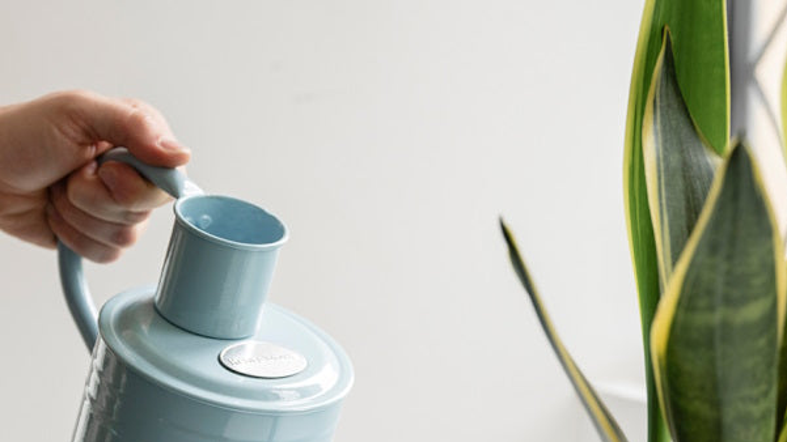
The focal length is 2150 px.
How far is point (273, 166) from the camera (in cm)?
140.8
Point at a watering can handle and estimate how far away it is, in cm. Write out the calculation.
Pixel: (73, 259)
Edges: (71, 314), (157, 165)
Size in pixels = sqrt((157 - 71)**2 + (314 - 165)**2) = 172 px
Physical size ~ 9.1 cm
Distance from the camera = focal length * physical size / size in pixels = 2150 * 9.1 / 172 = 113.8 cm
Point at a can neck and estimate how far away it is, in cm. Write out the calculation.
Pixel: (219, 266)
Edges: (201, 334), (237, 199)
Size in pixels = sqrt((237 - 201)**2 + (334 - 199)**2) = 140 px
Physical size ~ 6.7 cm
Distance from the camera = focal length * physical size / size in pixels = 2150 * 6.7 / 140 = 102.9 cm
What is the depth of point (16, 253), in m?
1.390
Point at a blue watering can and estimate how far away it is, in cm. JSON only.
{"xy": [218, 429], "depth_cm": 99.7}
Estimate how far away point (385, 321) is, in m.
1.449
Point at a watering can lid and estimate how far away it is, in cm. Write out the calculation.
Pixel: (221, 360)
Edges: (101, 331), (350, 383)
Size in pixels = sqrt((350 - 101)**2 + (383 - 331)**2) = 254 px
Physical size ~ 12.0 cm
Distance from the camera = focal length * physical size / size in pixels = 2150 * 12.0 / 254 = 101.6 cm
